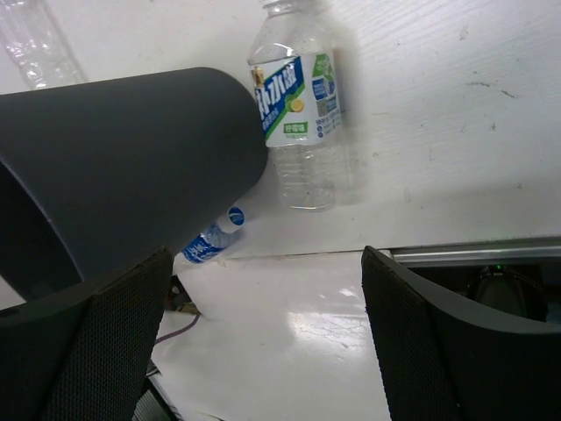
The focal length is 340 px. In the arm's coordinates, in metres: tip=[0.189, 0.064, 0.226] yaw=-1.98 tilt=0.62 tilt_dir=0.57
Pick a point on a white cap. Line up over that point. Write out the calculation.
White cap: pixel (232, 219)
Where the gripper would land: (398, 123)
Offset right in the picture ≈ -0.170 m
Offset up in the picture ≈ -0.140 m
Picture right, in the arm's axes = (cos(yaw), sin(yaw)) = (cos(-1.98), sin(-1.98)) = (-0.398, -0.917)
Picture up, in the arm's axes = (-sin(yaw), cos(yaw)) = (0.917, -0.398)
Move = offset right × picture right + offset up × picture up = -0.170 × (-0.398, -0.917) + (-0.140) × (0.917, -0.398) = (-0.061, 0.212) m
New position = tip + move = (0.189, 0.064) + (-0.061, 0.212) = (0.128, 0.276) m
Length of the move = √((-0.061)² + 0.212²) = 0.221 m
Already lined up (within 0.02 m)? 0.221 ≥ 0.02, so no
